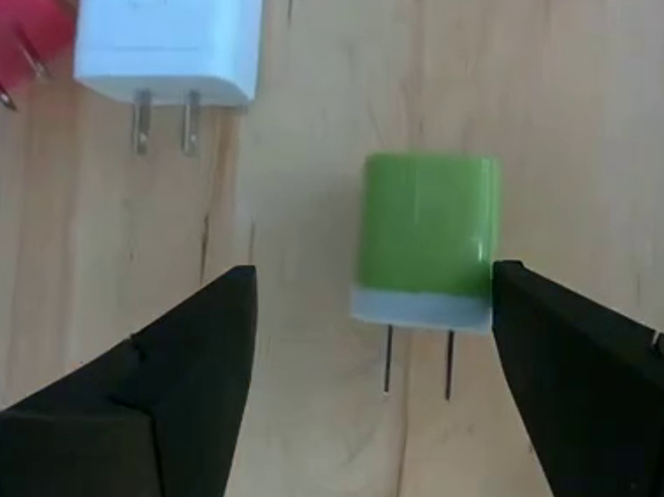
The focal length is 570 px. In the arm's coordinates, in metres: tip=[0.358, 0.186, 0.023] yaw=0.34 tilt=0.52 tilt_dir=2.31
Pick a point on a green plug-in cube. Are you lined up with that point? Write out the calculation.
Green plug-in cube: at (431, 194)
Going straight down, the gripper lands at: (394, 290)
Offset right in the image ≈ 0.007 m
Offset up in the image ≈ 0.021 m
Image right, in the arm's axes = (cos(yaw), sin(yaw)) = (cos(0.34), sin(0.34)) = (0.943, 0.333)
Image up, in the arm's axes = (-sin(yaw), cos(yaw)) = (-0.333, 0.943)
Move = offset right × image right + offset up × image up = 0.007 × (0.943, 0.333) + 0.021 × (-0.333, 0.943) = (0.000, 0.022) m
Target = tip + move = (0.358, 0.186) + (0.000, 0.022) = (0.358, 0.208) m
Distance to move = √(0.000² + 0.022²) = 0.022 m
Lined up (within 0.02 m)? 0.022 ≥ 0.02, so no
